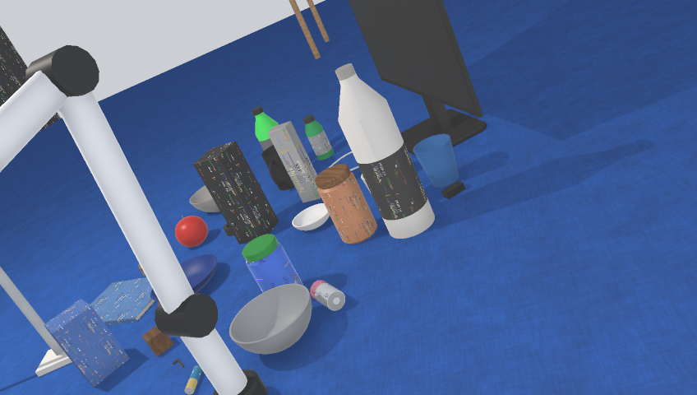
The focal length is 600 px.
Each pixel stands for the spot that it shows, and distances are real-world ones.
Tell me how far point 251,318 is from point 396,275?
0.24 metres

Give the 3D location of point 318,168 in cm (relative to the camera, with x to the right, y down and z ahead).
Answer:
(-7.8, -7.6, 157.6)

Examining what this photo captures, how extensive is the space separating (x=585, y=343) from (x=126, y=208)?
551mm

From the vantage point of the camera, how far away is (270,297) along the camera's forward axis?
0.99 m

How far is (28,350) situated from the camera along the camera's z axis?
132.5 centimetres

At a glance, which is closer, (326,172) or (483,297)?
(483,297)

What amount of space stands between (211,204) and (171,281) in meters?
0.82

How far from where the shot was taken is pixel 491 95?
59.50 inches

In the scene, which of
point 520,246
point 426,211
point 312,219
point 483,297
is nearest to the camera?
point 483,297

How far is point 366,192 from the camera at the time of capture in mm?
1313

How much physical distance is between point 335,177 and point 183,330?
41.8 cm

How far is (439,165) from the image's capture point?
1151 millimetres

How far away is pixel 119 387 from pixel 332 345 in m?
0.41

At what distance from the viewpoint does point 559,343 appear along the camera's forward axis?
701mm

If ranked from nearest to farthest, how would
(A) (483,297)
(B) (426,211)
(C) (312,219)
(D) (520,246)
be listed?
(A) (483,297)
(D) (520,246)
(B) (426,211)
(C) (312,219)

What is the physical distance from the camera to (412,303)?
2.917 feet

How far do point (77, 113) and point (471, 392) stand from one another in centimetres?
54.4

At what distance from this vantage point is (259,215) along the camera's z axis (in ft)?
4.32

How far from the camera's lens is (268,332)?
97.3 centimetres

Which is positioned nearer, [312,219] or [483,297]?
[483,297]

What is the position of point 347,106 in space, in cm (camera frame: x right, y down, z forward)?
(-0.2, -14.7, 98.1)

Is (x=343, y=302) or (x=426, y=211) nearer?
(x=343, y=302)

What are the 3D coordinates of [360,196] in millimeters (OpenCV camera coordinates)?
(22, -2, 1099)
